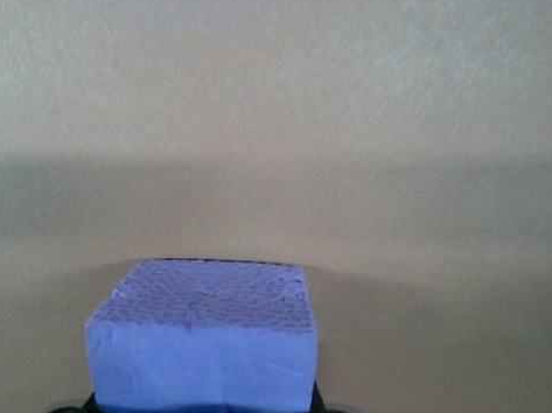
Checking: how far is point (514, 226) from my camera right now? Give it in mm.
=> 170
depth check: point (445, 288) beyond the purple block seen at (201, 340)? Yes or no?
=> yes
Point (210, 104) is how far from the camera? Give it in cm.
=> 15.7
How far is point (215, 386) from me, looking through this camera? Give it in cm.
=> 11.1
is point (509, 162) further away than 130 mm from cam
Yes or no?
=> yes
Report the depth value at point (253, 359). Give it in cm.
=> 10.9
